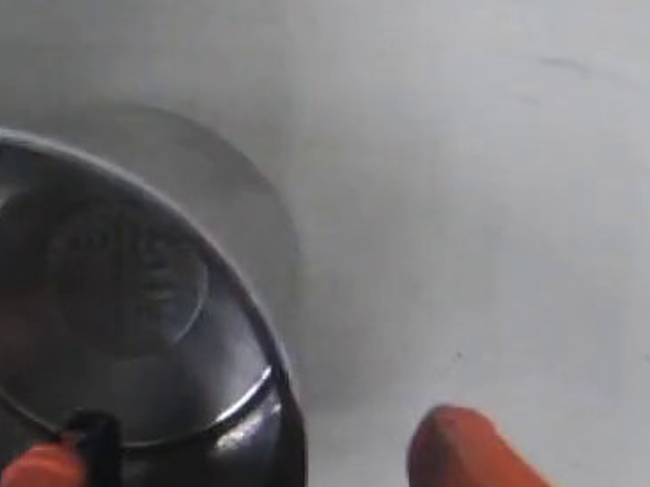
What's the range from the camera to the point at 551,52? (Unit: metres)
Roughly 0.177 m
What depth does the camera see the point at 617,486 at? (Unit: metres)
Roughly 0.193 m
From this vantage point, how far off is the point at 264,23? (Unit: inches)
Roughly 7.0 in
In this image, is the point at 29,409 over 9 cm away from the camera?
Yes
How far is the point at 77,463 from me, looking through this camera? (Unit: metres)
Roughly 0.095 m
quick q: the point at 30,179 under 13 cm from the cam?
No
